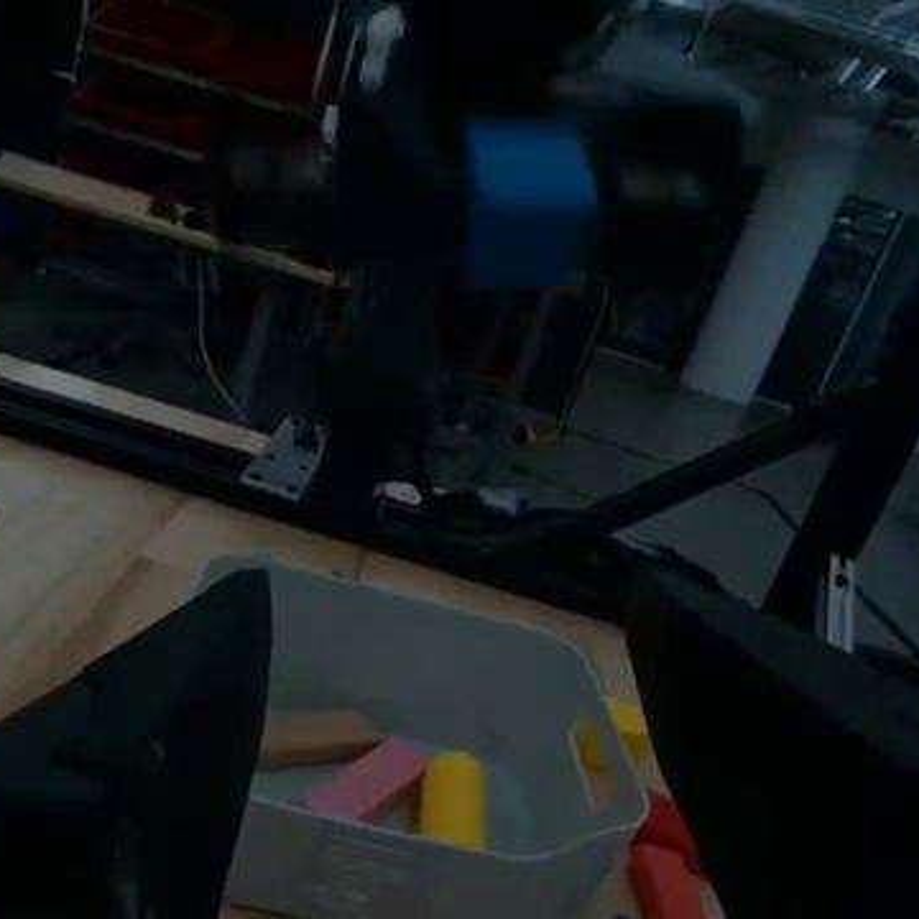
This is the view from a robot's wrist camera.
Q1. Work out how far left or right the yellow block at (455, 777) is from the claw. Answer in centimeters.
A1. Right by 2.5 centimetres

Q2. how far left-right is the pink block at (381, 777) relative to the hand
Answer in centimeters.
A2. Left by 1.0 centimetres

Q3. how about the yellow block at (455, 777), up or down from the tool axis in the gripper cam?
A3. Down

Q4. Approach-axis distance from fingertips to the pink block at (381, 777), please. Answer in centimeters.
A4. About 21.2 centimetres

Q5. How far to go forward till I'm level with the yellow block at (455, 777) in centimeters?
A5. About 21.5 centimetres

